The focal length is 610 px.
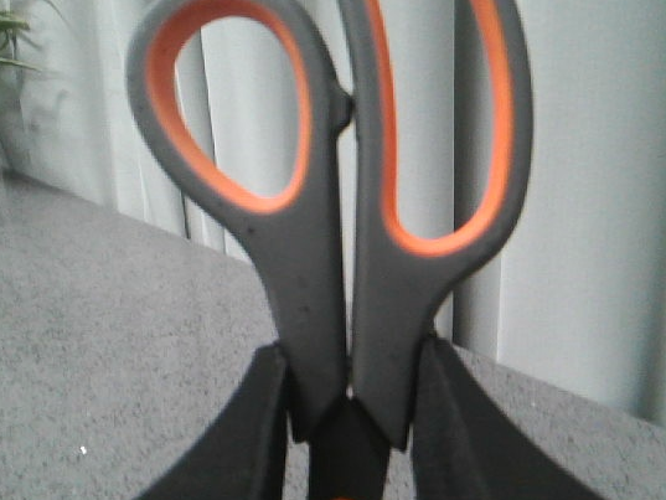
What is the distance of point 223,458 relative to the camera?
3.07 inches

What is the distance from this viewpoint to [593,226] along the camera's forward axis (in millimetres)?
357

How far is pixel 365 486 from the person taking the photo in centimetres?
12.2

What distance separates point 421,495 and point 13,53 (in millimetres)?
859

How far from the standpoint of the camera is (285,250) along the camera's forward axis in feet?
0.358

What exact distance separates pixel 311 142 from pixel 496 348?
0.356 m

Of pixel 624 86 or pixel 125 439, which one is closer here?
pixel 624 86

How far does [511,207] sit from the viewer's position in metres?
0.121

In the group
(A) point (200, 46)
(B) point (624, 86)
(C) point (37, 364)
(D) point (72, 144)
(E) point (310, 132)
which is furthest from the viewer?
(D) point (72, 144)

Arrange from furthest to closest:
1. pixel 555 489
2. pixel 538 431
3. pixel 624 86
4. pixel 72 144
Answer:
pixel 72 144
pixel 538 431
pixel 624 86
pixel 555 489

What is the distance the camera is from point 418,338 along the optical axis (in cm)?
11.1

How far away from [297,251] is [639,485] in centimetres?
29.7

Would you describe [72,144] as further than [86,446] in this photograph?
Yes

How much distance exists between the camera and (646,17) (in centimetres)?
31.5

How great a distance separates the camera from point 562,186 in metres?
0.358

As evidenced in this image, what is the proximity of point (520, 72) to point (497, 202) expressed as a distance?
26mm

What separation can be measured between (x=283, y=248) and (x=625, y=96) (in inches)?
11.43

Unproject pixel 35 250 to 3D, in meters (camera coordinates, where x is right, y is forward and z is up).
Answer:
(-0.310, 0.651, 0.001)

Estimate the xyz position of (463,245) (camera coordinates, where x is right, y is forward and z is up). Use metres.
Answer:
(0.026, 0.121, 0.001)

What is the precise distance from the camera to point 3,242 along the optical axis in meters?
0.673

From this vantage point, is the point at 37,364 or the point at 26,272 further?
the point at 26,272

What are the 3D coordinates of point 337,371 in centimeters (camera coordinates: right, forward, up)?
(0.1, 11.1, -2.2)

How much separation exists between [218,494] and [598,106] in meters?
0.327
